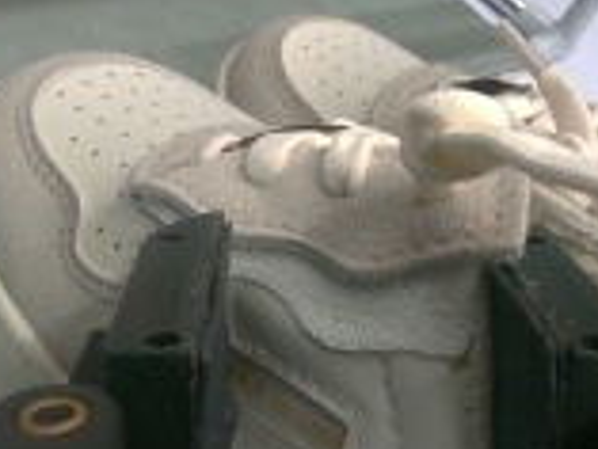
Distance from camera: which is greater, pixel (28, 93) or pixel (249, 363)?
Farther: pixel (28, 93)
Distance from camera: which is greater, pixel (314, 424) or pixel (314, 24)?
Farther: pixel (314, 24)
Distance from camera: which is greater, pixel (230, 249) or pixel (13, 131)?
Farther: pixel (13, 131)
